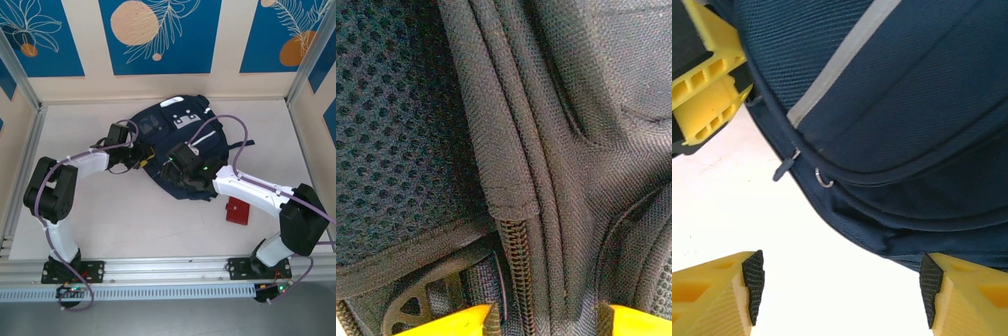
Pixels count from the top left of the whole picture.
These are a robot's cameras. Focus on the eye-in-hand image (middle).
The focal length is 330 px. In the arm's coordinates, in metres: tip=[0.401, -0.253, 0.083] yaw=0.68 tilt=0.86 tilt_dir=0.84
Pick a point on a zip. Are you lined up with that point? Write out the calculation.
Zip: pixel (517, 274)
Where the gripper would land, going straight down: (548, 321)
Gap right in the image ~ -0.006 m
Gap up in the image ~ 0.016 m
Image right, in the arm's axes = (cos(yaw), sin(yaw)) = (cos(0.68), sin(0.68)) = (0.778, 0.629)
Image up, in the arm's axes = (-sin(yaw), cos(yaw)) = (-0.629, 0.778)
Move = gap right * image right + gap up * image up = -0.006 * (0.778, 0.629) + 0.016 * (-0.629, 0.778) = (-0.015, 0.009) m
Target = tip + move = (0.401, -0.253) + (-0.015, 0.009) = (0.386, -0.244) m
Distance to move = sqrt((-0.015)**2 + 0.009**2) = 0.017 m
Lined up (within 0.02 m)? 0.017 < 0.02, so yes
